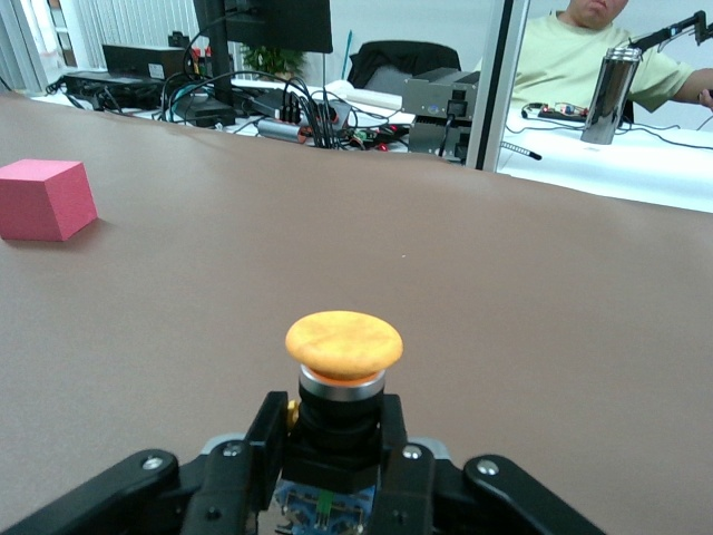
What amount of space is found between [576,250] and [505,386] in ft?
0.732

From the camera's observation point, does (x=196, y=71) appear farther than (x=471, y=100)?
Yes

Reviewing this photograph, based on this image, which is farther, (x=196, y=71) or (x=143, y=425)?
(x=196, y=71)

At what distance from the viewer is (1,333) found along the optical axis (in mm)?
283

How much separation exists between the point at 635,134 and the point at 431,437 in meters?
1.030

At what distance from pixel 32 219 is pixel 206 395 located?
0.897 ft

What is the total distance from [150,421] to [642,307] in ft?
1.162

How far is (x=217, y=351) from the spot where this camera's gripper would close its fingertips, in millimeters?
138

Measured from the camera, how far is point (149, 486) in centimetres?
10.1

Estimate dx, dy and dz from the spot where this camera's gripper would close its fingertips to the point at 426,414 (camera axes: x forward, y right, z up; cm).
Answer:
(7.4, 4.7, -1.6)

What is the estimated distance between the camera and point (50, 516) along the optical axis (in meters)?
0.090

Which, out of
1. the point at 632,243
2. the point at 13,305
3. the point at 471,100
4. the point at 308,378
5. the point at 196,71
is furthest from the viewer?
the point at 196,71

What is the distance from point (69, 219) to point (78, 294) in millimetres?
117

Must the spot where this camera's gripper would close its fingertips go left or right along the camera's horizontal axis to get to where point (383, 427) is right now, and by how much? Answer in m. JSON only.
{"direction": "right", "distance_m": 0.018}

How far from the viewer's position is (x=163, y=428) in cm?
22.3

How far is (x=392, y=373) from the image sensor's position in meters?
0.264

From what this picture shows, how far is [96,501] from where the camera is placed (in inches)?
3.72

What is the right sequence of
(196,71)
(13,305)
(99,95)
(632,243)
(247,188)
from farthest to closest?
(196,71) > (99,95) > (247,188) > (632,243) > (13,305)

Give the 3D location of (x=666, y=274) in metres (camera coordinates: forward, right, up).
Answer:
(0.385, 0.276, -0.002)

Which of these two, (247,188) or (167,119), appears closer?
(247,188)

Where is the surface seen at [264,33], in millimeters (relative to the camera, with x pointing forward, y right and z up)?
(930, -207, 517)

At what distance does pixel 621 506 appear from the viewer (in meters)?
0.196

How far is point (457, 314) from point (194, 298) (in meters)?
0.197

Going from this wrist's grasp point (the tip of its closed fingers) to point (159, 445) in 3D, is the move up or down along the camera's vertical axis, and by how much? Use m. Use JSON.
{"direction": "down", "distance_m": 0.024}

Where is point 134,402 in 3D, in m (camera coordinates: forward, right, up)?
(0.237, -0.125, -0.072)

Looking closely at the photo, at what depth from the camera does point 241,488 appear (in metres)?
0.095

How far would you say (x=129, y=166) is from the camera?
59.7cm
